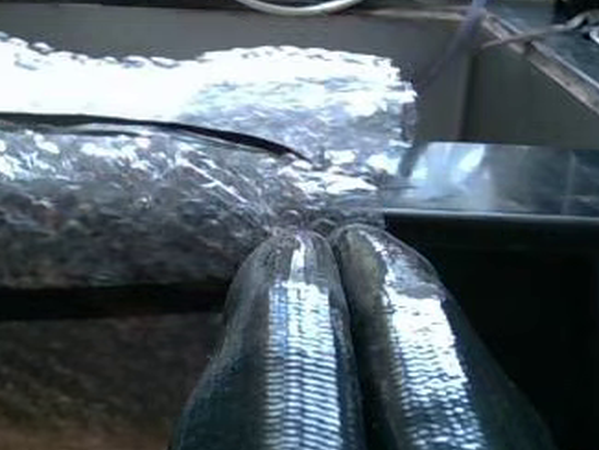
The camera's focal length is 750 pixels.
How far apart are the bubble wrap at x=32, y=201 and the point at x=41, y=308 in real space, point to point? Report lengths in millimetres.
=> 36 mm
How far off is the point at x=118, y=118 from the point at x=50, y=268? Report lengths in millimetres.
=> 57 mm
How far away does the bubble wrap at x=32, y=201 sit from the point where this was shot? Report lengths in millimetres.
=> 234 mm
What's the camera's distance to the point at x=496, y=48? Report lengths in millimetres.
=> 637 mm
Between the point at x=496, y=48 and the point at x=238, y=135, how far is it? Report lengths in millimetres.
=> 445 mm
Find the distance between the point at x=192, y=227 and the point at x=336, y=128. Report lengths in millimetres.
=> 67 mm
